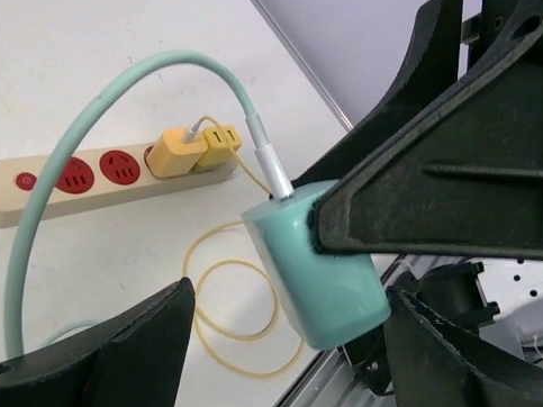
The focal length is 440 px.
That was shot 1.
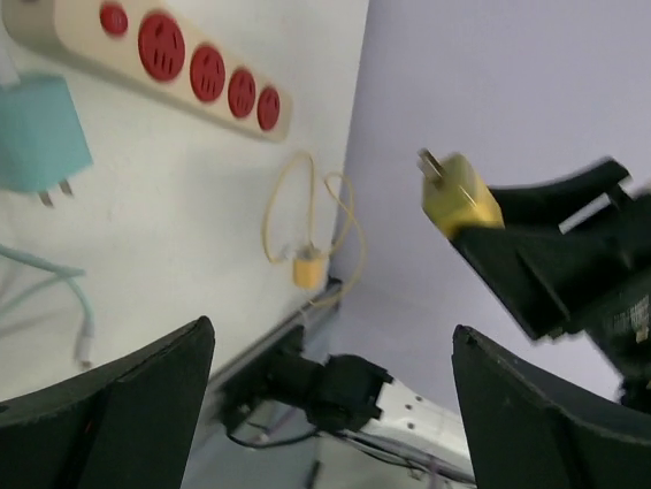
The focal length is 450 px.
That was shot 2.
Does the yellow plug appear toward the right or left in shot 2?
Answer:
right
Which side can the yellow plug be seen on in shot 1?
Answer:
left
